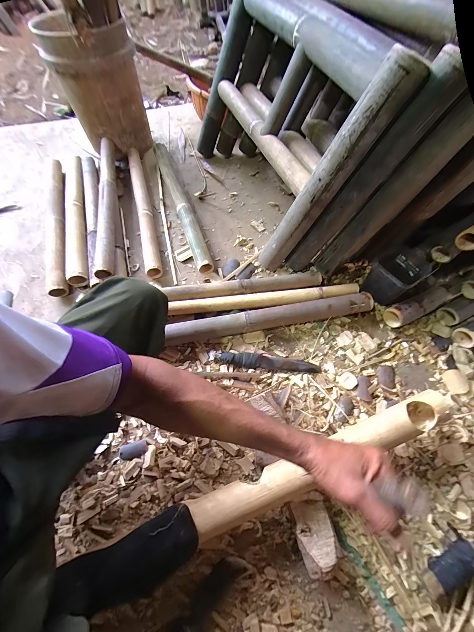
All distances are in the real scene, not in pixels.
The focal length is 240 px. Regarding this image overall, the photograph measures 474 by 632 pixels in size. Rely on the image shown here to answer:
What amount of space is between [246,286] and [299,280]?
15.7 cm

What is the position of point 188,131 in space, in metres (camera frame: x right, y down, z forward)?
(-0.215, -0.825, 1.088)

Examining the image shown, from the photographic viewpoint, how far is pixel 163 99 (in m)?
1.554

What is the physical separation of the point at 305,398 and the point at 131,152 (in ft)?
3.661

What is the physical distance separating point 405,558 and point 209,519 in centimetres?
39.2

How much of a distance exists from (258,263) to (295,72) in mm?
463

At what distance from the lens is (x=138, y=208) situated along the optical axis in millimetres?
843

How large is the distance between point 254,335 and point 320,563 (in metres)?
0.461

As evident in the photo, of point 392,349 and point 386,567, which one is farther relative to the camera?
point 392,349

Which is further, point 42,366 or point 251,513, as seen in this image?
point 251,513

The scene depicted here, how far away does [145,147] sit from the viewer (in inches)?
40.27

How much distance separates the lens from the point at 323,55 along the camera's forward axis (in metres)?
0.519

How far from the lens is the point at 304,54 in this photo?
563mm

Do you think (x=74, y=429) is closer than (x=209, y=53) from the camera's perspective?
Yes

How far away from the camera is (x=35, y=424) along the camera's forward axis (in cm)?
34.4

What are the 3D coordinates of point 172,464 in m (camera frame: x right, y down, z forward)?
(-0.144, 0.331, 0.543)

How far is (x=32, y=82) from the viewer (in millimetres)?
1466

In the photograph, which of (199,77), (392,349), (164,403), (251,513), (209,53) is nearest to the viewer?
(164,403)

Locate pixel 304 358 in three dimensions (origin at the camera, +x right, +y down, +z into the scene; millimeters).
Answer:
(179, 113, 652)

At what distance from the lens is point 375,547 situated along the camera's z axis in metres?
0.488

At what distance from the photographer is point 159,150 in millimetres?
939

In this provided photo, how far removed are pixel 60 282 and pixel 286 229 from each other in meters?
0.674

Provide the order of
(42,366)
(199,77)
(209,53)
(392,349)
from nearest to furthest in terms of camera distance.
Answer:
(42,366)
(392,349)
(199,77)
(209,53)
